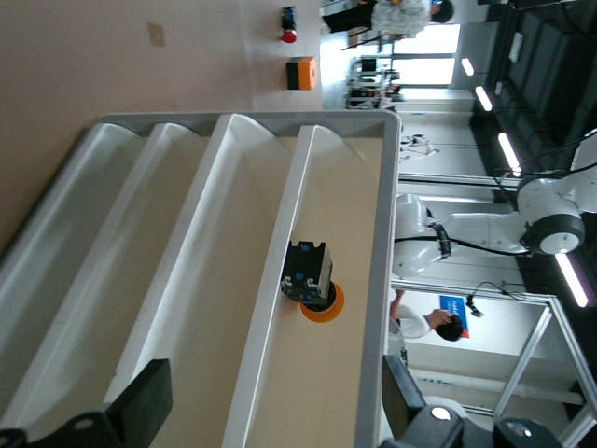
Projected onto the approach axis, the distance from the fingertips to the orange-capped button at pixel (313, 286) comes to 7 cm.
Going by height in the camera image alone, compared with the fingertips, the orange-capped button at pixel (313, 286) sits higher.
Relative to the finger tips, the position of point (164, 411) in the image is lower.
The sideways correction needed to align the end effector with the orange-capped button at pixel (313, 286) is 2 cm right.
